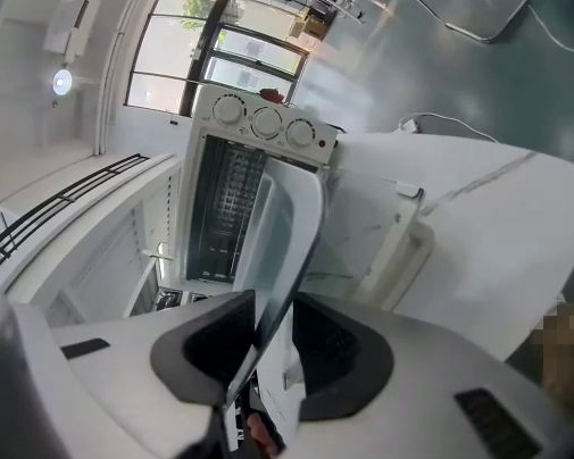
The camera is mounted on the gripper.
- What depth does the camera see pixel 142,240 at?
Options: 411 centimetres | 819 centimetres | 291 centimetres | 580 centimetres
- 291 centimetres
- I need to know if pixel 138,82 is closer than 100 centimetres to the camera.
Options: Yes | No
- No
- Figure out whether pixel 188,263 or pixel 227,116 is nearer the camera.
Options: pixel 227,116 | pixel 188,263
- pixel 227,116
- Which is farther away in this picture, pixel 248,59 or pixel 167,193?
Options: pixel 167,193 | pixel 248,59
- pixel 167,193
